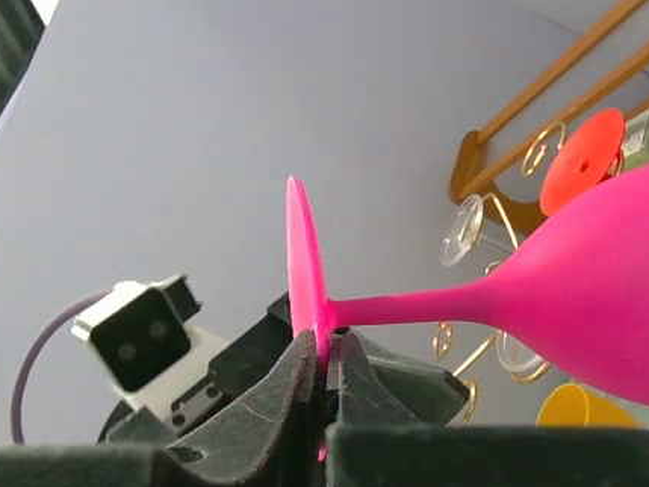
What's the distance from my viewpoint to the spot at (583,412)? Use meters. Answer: In camera coordinates, the spot at (583,412) has a depth of 0.576 m.
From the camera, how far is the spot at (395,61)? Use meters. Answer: Along the camera's viewing axis, the spot at (395,61) is 0.883 m out.
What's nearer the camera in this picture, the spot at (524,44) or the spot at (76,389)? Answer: Between the spot at (524,44) and the spot at (76,389), the one closer to the camera is the spot at (76,389).
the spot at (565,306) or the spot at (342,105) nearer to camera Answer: Depth-wise, of the spot at (565,306) and the spot at (342,105), the nearer is the spot at (565,306).
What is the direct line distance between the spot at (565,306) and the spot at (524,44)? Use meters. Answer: The vector from the spot at (565,306) to the spot at (524,44) has a length of 0.864 m.
